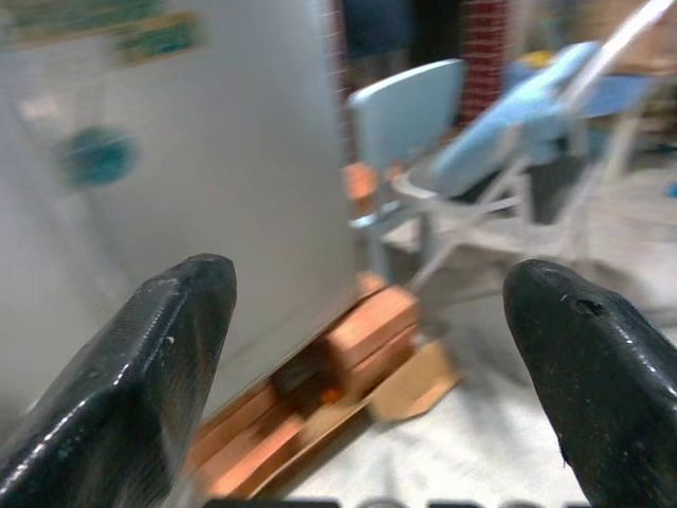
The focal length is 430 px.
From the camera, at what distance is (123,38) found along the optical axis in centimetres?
49.1

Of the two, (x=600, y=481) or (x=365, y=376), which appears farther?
(x=365, y=376)

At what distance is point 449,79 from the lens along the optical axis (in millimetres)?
1061

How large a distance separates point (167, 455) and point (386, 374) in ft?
3.170

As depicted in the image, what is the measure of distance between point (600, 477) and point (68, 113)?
56.7 cm

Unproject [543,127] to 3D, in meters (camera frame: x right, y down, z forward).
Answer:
(0.338, -0.212, 0.722)

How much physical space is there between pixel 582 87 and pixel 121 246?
2.379 feet

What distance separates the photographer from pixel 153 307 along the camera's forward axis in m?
0.068

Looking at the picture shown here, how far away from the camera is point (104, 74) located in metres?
0.489

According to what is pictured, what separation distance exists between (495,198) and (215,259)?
840mm

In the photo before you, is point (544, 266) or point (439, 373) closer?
point (544, 266)

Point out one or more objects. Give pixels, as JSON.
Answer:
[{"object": "fridge", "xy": [202, 201]}]

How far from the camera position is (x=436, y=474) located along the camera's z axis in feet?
2.778

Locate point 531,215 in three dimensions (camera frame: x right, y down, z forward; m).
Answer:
(0.374, -0.075, 0.852)

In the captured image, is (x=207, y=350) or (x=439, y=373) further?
(x=439, y=373)

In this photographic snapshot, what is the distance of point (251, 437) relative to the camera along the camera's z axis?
0.885 metres

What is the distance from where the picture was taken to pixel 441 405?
96.7 cm

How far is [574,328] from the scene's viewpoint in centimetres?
7.4
